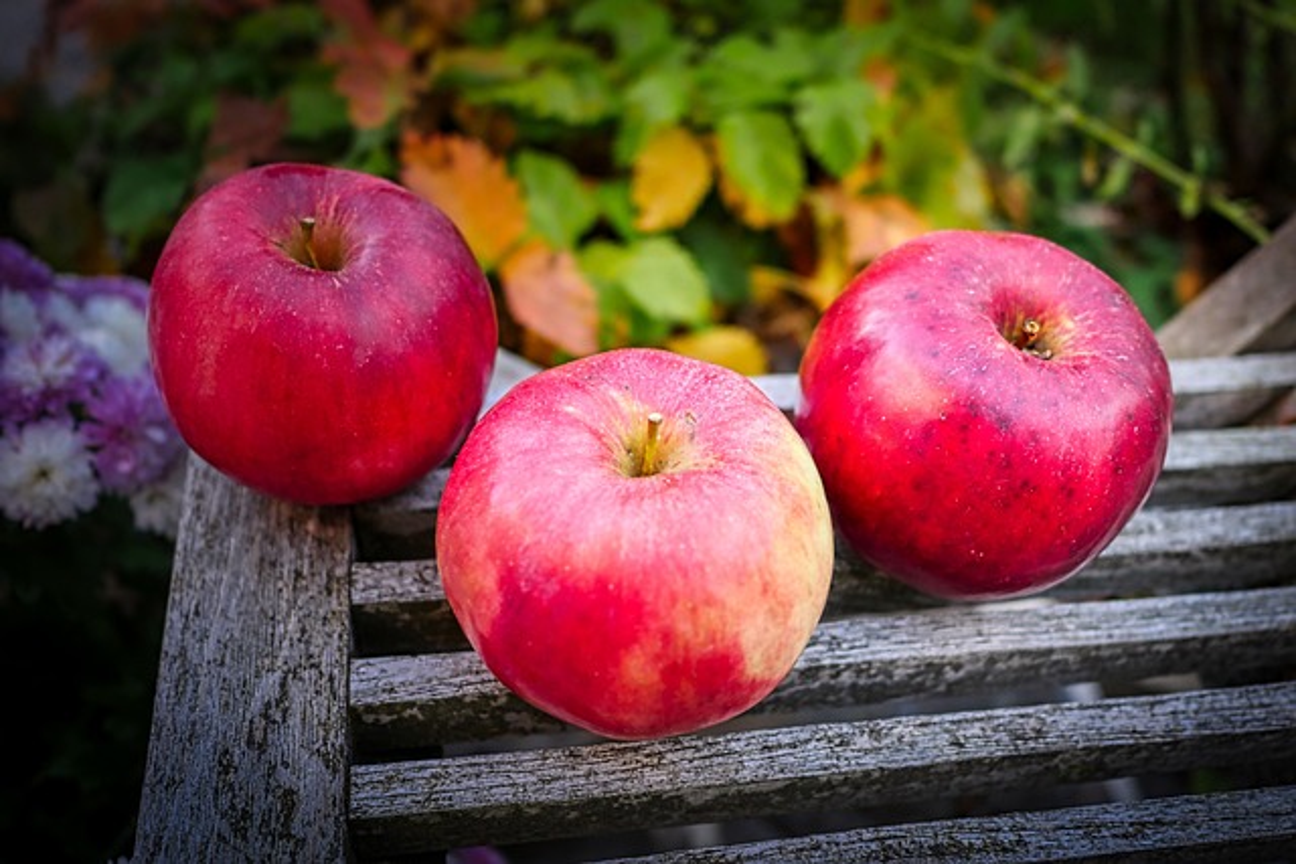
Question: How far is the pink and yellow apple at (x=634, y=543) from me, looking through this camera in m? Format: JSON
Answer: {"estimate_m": 0.317}

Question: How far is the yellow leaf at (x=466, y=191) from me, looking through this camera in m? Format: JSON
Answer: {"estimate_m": 0.515}

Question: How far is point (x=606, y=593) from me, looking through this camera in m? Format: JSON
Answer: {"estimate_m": 0.317}

